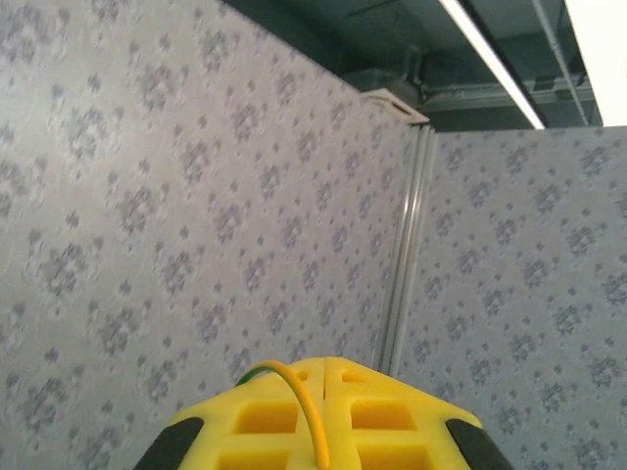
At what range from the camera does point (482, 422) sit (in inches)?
27.03

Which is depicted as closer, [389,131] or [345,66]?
[389,131]

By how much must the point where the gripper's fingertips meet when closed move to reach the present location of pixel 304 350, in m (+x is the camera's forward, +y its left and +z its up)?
(0.539, 0.024, -0.153)

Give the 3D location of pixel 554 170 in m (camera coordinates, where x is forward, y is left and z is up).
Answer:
(0.646, -0.400, 0.110)

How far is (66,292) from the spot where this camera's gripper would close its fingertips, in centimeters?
36.0

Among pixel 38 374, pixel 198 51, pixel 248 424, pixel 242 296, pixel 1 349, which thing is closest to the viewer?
pixel 248 424

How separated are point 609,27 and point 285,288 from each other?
8.265 ft

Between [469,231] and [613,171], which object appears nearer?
[613,171]

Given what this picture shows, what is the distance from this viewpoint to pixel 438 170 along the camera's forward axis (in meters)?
0.781

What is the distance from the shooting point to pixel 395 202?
2.563 ft

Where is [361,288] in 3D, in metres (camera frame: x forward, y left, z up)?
(0.733, -0.083, -0.100)

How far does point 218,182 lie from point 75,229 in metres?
0.165

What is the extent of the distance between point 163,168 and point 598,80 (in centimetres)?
312.1

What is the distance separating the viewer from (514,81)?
2.802m

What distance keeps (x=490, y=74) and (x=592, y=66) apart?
1152mm

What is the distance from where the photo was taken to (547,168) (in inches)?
25.70

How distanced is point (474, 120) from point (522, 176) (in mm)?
3515

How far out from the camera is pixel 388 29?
3380 mm

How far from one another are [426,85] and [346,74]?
812 mm

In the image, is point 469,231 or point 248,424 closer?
point 248,424

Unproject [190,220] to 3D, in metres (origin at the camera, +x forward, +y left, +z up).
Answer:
(0.448, 0.149, 0.017)

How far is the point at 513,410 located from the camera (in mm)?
655

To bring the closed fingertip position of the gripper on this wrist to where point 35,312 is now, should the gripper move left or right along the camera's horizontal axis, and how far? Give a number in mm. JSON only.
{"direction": "left", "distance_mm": 258}

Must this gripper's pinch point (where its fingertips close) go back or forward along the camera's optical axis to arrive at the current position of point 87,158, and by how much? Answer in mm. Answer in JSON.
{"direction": "forward", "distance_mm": 267}

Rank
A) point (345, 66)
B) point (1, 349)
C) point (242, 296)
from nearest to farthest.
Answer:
1. point (1, 349)
2. point (242, 296)
3. point (345, 66)

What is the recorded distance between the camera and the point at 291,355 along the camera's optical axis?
2.004ft

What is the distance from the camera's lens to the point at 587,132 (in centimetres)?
62.0
